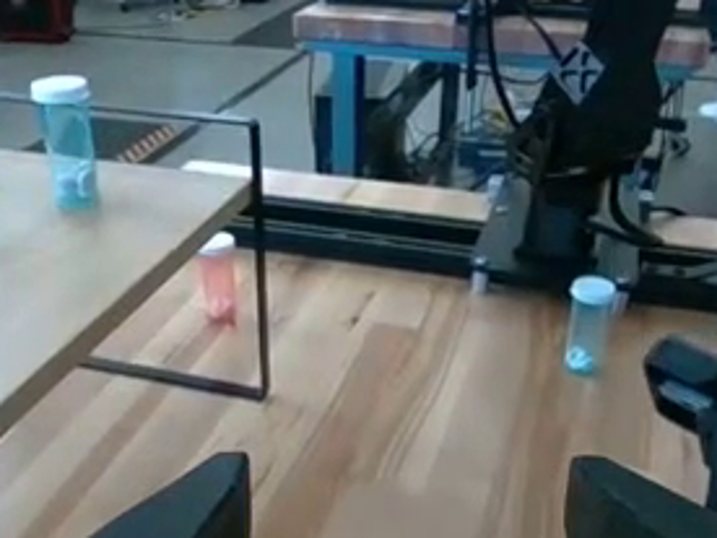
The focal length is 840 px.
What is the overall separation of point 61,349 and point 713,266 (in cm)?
50.5

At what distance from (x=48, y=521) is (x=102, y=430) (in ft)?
0.259

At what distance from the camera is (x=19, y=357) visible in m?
0.308

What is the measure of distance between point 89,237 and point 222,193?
0.078m

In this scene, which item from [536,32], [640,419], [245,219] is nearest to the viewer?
[640,419]

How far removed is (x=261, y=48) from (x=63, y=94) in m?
4.530

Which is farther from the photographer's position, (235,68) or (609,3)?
(235,68)

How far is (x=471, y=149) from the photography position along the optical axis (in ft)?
8.689

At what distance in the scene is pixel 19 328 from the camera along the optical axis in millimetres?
327

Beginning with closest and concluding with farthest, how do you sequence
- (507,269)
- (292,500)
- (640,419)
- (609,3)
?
1. (292,500)
2. (640,419)
3. (609,3)
4. (507,269)

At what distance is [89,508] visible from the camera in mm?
444

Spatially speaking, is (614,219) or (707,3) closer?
(614,219)

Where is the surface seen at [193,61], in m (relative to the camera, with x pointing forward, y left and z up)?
(4.505, 0.864, 1.076)

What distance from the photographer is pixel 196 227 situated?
414mm

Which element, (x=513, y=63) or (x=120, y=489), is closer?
(x=120, y=489)

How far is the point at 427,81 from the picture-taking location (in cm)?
253.1

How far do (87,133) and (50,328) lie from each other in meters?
0.139

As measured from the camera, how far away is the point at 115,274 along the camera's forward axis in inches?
14.54

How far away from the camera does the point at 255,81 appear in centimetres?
412.6

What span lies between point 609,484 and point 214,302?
1.795ft

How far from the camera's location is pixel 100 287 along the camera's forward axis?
1.171 ft

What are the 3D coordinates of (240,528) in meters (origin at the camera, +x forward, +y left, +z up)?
(0.092, 0.013, -0.029)

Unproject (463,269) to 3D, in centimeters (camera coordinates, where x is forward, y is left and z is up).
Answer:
(68.2, -8.4, -0.1)
